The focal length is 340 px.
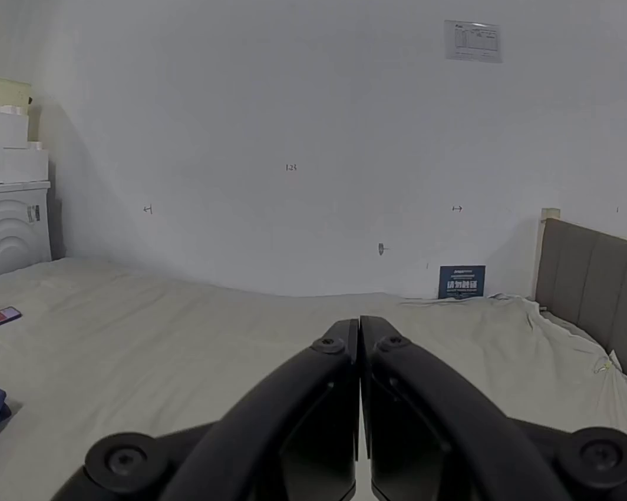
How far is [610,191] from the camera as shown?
993 millimetres

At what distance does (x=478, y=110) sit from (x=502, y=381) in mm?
922

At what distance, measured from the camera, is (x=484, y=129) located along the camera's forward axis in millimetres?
1044

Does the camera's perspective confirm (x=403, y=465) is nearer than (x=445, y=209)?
Yes

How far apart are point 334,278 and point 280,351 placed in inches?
18.93

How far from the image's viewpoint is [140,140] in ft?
4.251

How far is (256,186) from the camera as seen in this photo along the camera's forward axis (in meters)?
1.243

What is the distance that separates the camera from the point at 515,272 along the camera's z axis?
114.4 cm

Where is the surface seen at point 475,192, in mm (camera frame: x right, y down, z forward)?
(588, -197, 1105)

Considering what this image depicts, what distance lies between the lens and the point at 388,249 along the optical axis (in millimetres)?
1210

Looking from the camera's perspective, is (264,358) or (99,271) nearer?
(264,358)

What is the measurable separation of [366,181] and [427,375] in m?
1.138

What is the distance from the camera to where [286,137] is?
3.872 ft

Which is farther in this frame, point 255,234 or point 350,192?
point 255,234

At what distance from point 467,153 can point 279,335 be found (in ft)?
2.885

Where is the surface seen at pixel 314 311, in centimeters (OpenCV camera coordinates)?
(0.2, 20.1, 109.7)

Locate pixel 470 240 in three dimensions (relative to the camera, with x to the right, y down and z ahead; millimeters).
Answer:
(576, -21, 1149)

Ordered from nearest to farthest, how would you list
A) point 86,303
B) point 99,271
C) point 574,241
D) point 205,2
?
1. point 574,241
2. point 86,303
3. point 205,2
4. point 99,271

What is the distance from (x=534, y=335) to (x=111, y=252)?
1.707 meters

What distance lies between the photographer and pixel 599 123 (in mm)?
937

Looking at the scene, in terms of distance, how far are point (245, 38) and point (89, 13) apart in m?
1.011

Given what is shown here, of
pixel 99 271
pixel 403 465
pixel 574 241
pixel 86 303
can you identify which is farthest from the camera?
pixel 99 271

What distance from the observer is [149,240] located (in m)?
1.389
